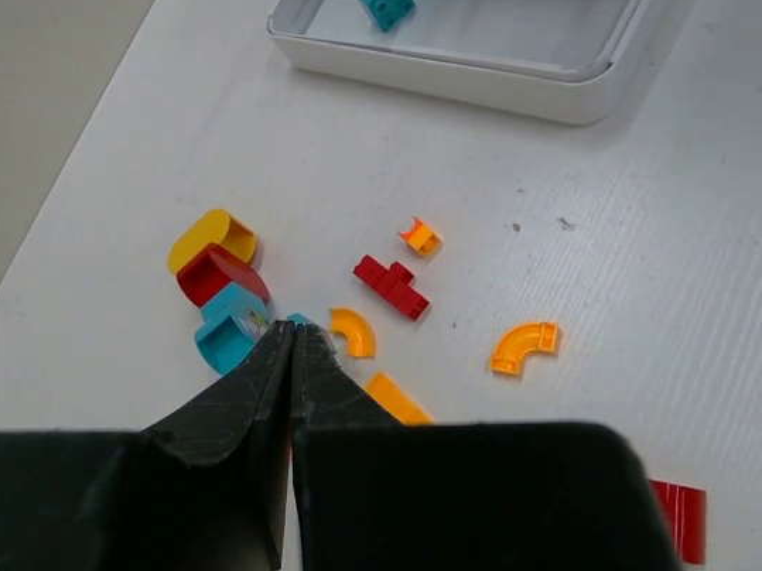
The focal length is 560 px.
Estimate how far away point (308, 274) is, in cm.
39.8
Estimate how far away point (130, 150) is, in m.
0.552
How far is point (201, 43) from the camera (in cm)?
55.0
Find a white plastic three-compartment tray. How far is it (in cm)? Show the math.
Location: (530, 33)
Edges: (267, 25), (653, 25)
Size in pixels = 653 - 267 = 386 px
Actual size ≈ 27.3 cm
Distance from the camera = focal length × actual size / size in pixels = 560 × 27.3 / 386 = 39.6 cm
